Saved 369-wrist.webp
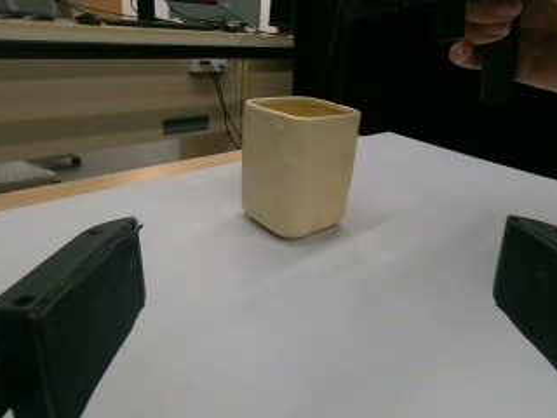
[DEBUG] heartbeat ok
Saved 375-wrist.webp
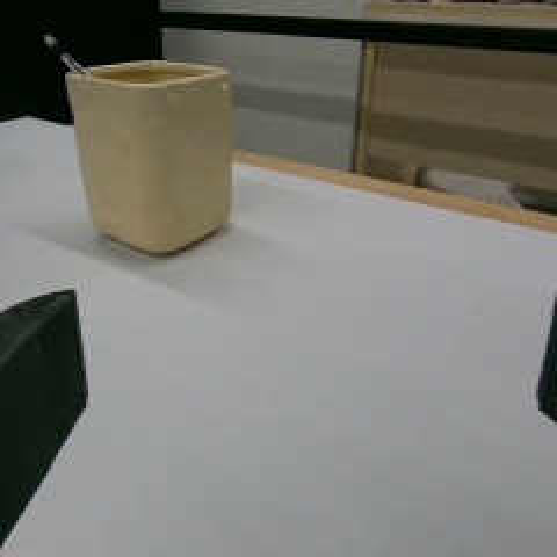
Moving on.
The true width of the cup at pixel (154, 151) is 97 millimeters.
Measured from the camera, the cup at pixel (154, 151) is 290 millimeters away.
